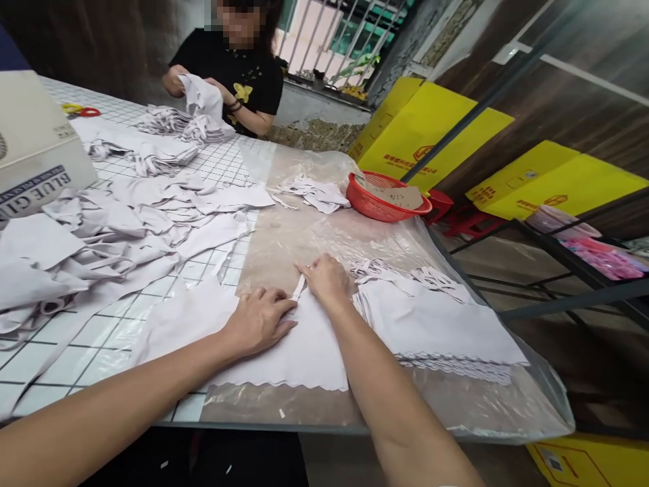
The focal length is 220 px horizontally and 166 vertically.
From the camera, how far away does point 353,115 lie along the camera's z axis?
5.534 feet

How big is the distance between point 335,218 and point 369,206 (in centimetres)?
16.5

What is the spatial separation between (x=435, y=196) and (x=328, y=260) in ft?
6.364

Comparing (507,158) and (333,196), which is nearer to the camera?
(333,196)

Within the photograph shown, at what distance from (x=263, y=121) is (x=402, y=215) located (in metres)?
0.793

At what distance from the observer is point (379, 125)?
1.516 metres

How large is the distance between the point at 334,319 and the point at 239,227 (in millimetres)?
322

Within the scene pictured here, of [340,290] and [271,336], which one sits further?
[340,290]

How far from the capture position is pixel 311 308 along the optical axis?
0.398m

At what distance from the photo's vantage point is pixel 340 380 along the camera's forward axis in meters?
0.324

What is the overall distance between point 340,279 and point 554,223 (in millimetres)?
1537

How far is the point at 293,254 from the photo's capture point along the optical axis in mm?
469

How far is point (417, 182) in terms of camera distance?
1767 mm

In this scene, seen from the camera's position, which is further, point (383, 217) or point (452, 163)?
point (452, 163)

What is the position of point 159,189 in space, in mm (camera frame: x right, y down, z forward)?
(-375, -164, 428)

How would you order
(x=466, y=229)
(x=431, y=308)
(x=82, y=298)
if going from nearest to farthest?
(x=82, y=298), (x=431, y=308), (x=466, y=229)

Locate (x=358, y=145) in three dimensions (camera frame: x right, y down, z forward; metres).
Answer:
(0.244, -1.001, 1.738)

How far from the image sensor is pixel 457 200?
8.374 feet

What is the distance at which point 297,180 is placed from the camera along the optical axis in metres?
0.764

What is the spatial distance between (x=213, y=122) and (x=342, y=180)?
568mm

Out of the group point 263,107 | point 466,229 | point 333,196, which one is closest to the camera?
point 333,196

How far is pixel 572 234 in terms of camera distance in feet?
4.640

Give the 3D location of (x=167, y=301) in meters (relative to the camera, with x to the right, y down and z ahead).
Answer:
(-0.239, 0.119, 0.288)
